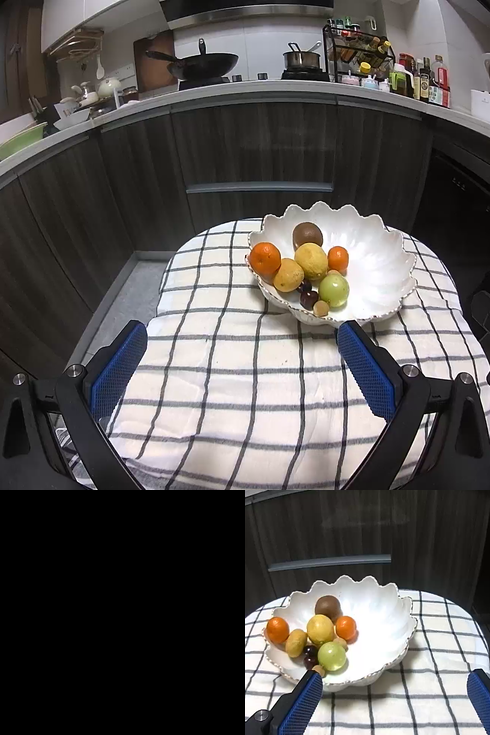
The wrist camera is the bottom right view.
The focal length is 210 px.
Quick one: point <443, 568> nearer the lens than point <302, 654>? Answer yes or no.
No

Quick one: the bowl @ <387, 614> nearer the lens than point <362, 516>? Answer yes or no.
Yes

Quick one: point <467, 560> nearer the lens than point <488, 518>? Answer yes or no.
No

Quick one: point <328, 710> nearer the lens than point <360, 571>? Answer yes or no.
Yes

Using depth, how far is the bowl @ <387, 614> from point <302, 654>? Reply in plain English.
Somewhere around 19.0 cm.

